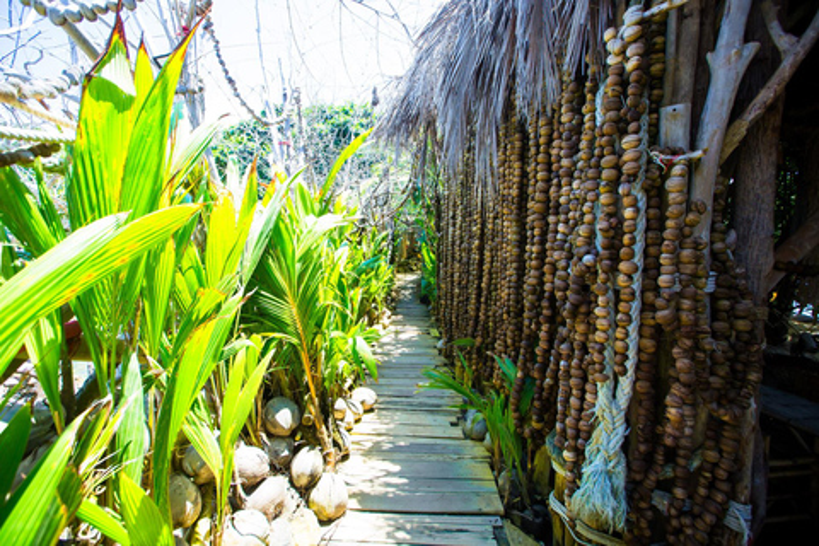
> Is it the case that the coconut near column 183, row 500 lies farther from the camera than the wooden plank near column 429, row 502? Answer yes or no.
No.
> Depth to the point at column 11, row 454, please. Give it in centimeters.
131.9 cm.
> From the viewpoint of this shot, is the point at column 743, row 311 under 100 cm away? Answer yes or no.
No.
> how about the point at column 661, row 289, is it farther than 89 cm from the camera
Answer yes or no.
Yes.
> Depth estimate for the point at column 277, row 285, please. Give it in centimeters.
300.5 cm.
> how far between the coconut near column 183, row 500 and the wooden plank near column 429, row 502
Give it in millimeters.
1590 mm.
